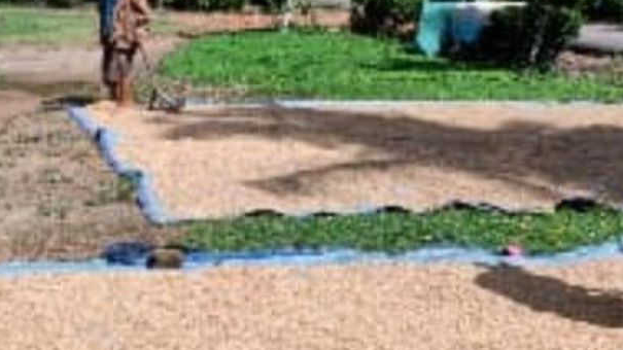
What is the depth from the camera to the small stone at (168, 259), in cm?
671.9
